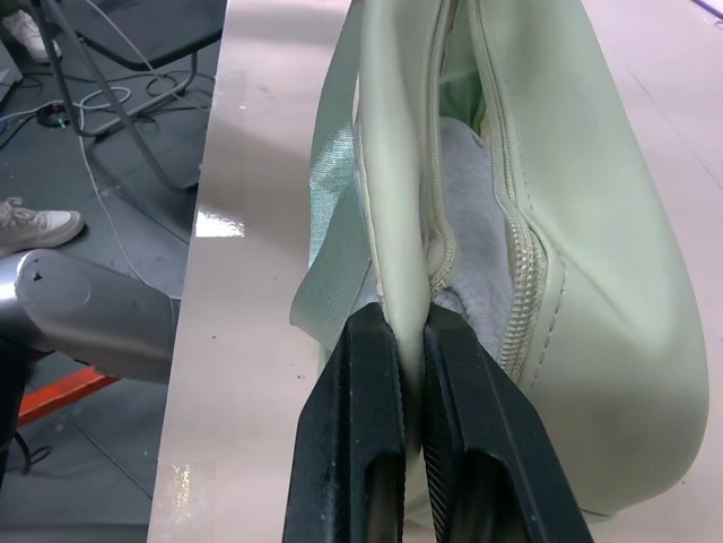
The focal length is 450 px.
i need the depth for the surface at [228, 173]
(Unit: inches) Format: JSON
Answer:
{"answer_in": 12.0}
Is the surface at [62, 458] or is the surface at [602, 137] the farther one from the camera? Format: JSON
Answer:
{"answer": "surface at [62, 458]"}
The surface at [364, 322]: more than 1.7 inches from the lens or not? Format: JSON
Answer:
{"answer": true}
